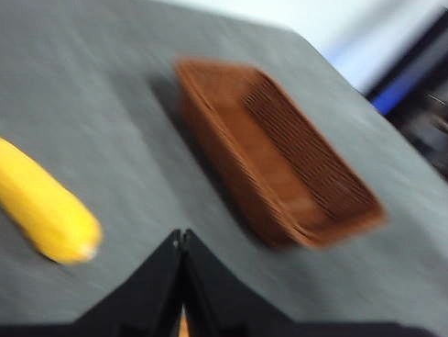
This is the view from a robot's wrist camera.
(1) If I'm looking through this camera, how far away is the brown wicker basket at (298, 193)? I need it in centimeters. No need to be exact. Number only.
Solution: 56
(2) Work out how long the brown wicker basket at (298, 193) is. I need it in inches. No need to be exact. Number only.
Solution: 11
